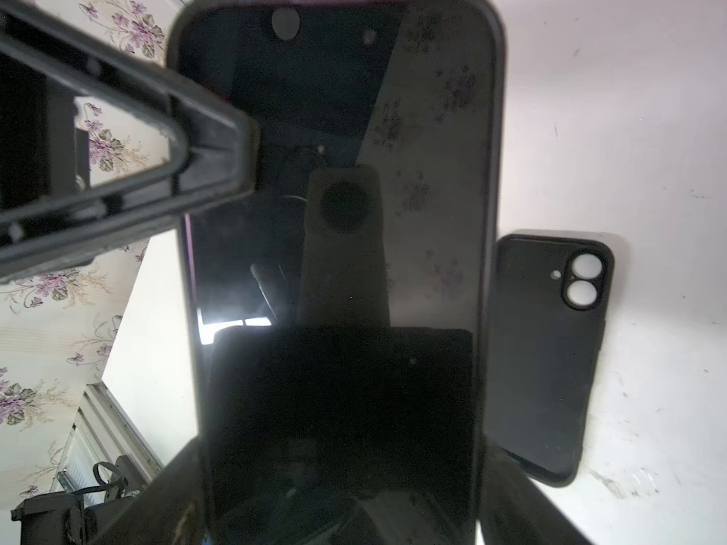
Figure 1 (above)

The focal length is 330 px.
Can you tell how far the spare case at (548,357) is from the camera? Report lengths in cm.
23.8 centimetres
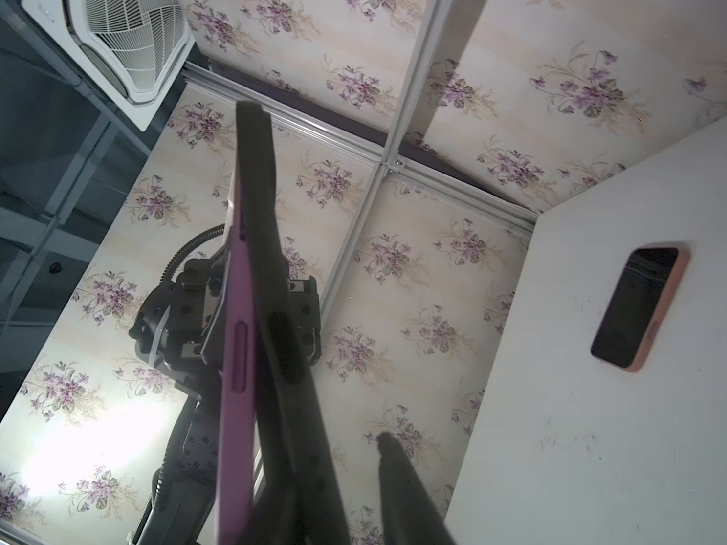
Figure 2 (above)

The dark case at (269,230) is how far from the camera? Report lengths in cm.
10.0 centimetres
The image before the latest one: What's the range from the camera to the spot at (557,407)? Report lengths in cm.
23.0 centimetres
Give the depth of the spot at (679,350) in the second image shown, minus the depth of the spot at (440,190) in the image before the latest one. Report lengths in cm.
30.9 centimetres
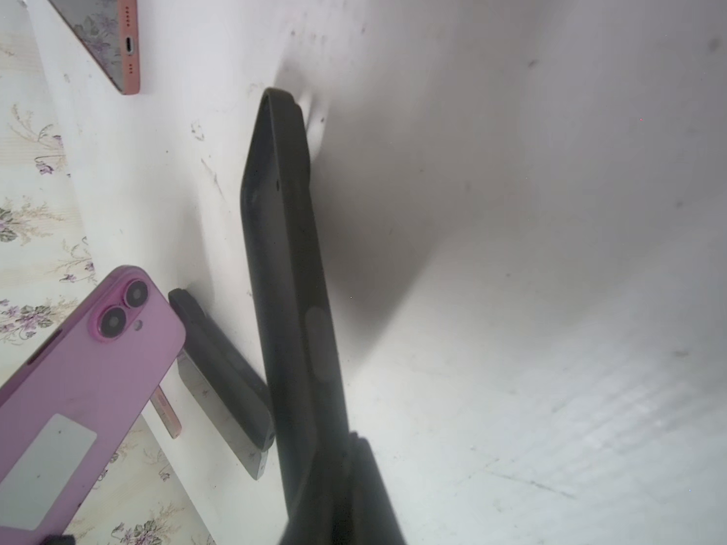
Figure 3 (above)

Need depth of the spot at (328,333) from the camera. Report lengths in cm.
9.0 centimetres
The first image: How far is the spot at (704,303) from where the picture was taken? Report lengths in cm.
21.1 centimetres
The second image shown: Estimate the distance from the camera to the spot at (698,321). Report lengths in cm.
37.8 centimetres
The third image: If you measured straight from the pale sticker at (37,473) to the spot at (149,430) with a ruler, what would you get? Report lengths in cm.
87.3 centimetres
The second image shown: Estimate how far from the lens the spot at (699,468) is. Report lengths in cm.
32.7 centimetres
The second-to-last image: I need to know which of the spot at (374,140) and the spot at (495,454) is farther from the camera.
the spot at (374,140)
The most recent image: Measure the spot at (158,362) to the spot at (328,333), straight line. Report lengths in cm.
16.6 centimetres
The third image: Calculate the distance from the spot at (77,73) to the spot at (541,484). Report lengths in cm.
45.7 centimetres
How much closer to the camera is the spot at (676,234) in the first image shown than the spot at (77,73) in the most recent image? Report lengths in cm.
6.9 centimetres
